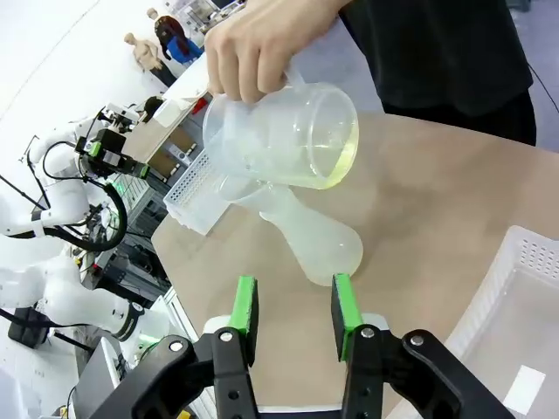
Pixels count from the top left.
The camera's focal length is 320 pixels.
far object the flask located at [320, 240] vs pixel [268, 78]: flask located at [320, 240]
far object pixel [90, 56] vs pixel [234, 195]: pixel [90, 56]
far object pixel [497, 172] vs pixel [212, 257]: pixel [212, 257]
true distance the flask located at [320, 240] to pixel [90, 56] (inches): 175.3
